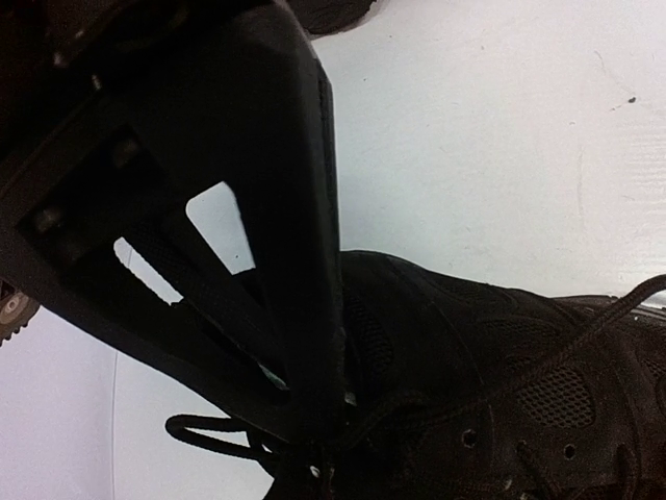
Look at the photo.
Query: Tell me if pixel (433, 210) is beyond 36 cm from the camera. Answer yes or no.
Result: No
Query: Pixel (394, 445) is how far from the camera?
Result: Approximately 7.0 cm
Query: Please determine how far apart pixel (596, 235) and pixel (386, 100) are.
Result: Approximately 15.7 cm
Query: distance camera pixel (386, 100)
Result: Approximately 22.5 cm
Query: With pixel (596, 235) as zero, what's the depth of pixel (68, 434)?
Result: Approximately 30.3 cm
